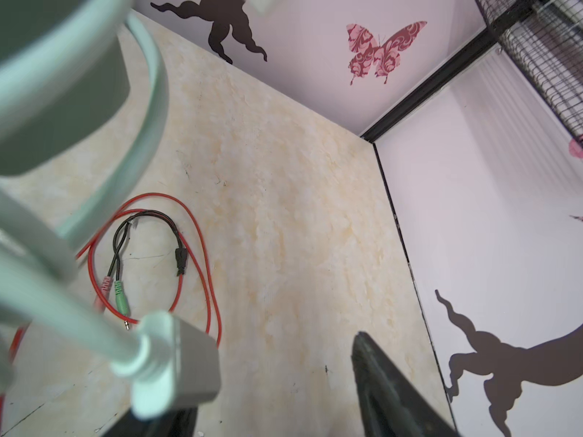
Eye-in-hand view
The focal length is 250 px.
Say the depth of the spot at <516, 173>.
51.1 cm.

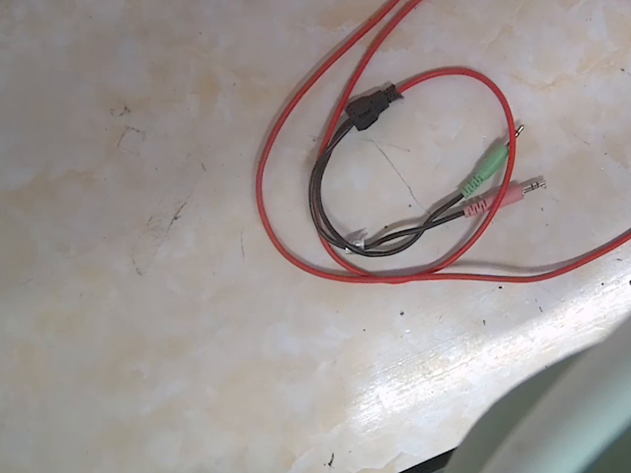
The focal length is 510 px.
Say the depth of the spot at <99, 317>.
32.1 cm.

